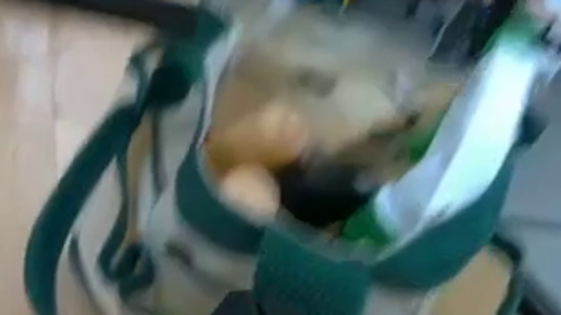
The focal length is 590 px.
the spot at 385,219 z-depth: 18.9 centimeters
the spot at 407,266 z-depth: 15.3 centimeters
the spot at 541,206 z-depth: 293.9 centimeters
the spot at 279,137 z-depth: 16.8 centimeters
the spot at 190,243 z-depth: 15.5 centimeters
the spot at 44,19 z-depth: 54.5 centimeters
